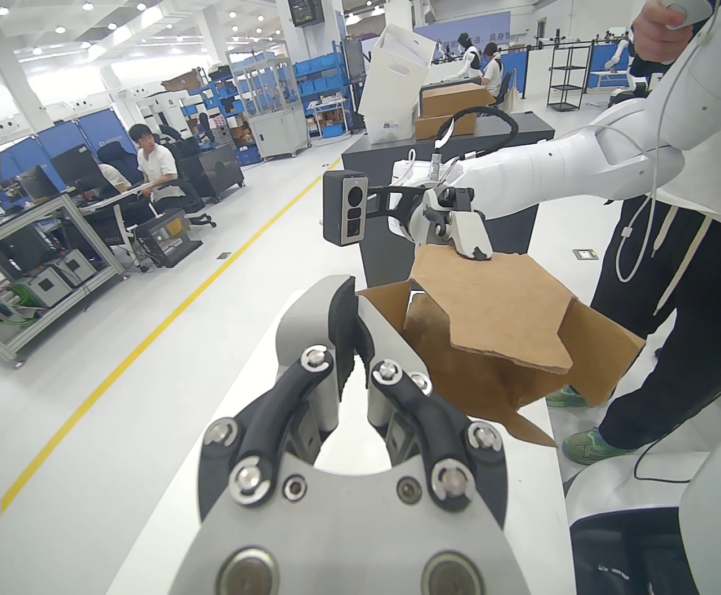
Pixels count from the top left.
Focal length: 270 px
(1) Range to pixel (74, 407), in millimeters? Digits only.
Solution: 1477
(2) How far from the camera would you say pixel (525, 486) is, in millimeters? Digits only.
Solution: 346
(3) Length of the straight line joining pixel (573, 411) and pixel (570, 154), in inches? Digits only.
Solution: 42.5
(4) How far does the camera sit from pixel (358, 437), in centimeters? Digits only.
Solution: 44.7
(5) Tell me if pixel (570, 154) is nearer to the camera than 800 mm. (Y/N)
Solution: Y
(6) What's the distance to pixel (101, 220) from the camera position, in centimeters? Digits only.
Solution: 245.7
